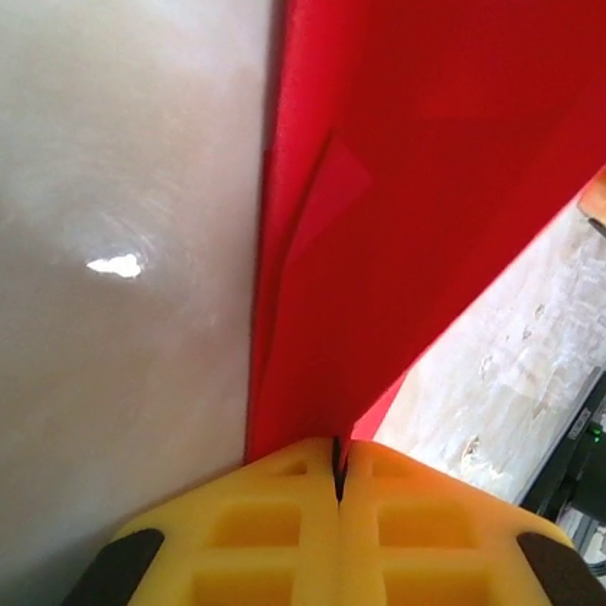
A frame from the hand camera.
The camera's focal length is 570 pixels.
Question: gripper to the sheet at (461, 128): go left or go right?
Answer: right

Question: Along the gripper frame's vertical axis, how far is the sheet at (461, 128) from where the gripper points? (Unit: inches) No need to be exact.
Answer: up 2

